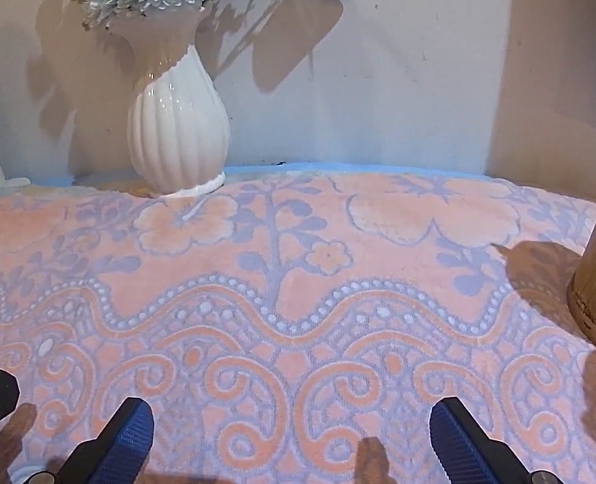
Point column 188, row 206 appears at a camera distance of 301 mm.
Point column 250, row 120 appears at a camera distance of 385 mm.
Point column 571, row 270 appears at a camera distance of 228 mm.
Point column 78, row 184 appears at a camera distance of 404 mm.
